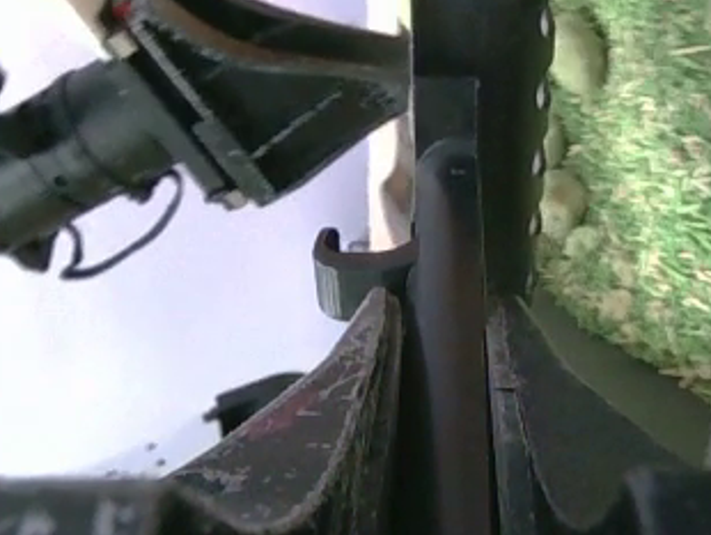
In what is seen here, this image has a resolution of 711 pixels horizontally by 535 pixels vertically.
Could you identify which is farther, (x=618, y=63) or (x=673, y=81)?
(x=618, y=63)

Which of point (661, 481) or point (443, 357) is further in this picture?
point (443, 357)

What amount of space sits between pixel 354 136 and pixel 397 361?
0.917ft

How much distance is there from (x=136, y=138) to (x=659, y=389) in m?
0.229

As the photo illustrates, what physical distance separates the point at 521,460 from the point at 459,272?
0.054 meters

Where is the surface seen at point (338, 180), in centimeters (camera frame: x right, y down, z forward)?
(-1.5, -8.3, 85.9)

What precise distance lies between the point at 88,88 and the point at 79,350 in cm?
51.9

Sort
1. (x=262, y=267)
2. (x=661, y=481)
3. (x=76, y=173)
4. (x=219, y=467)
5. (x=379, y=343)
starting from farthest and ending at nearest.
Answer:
(x=262, y=267)
(x=76, y=173)
(x=379, y=343)
(x=219, y=467)
(x=661, y=481)

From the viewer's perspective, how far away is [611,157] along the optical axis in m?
0.339

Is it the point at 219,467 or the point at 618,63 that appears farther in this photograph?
the point at 618,63

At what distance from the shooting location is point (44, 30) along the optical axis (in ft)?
2.523

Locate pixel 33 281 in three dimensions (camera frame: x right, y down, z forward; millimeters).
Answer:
(-276, 10, 825)

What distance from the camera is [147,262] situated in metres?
0.845

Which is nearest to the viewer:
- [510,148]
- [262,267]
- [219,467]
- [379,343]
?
[219,467]

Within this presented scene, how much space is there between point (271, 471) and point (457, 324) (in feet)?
0.166

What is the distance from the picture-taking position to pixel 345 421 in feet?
0.305

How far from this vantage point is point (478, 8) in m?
0.159

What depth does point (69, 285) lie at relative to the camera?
0.834 metres

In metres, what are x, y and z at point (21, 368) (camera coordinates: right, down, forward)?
(-0.291, 0.087, 0.848)

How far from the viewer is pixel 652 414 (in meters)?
0.301

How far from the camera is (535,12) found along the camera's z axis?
0.161 meters

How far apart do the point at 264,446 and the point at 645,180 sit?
0.232 metres

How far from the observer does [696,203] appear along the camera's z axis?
25.0 cm
